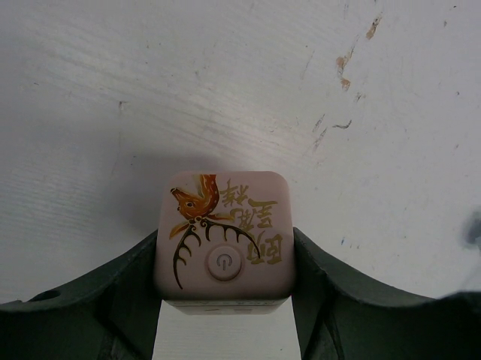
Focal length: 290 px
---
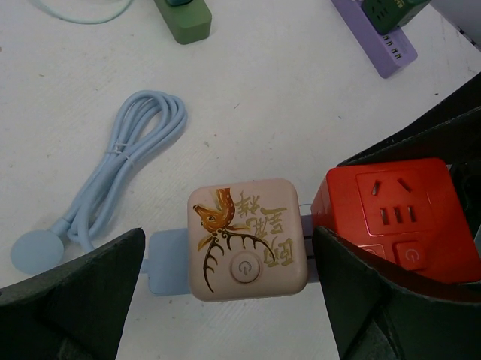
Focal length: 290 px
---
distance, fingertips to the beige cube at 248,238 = 1.5 cm
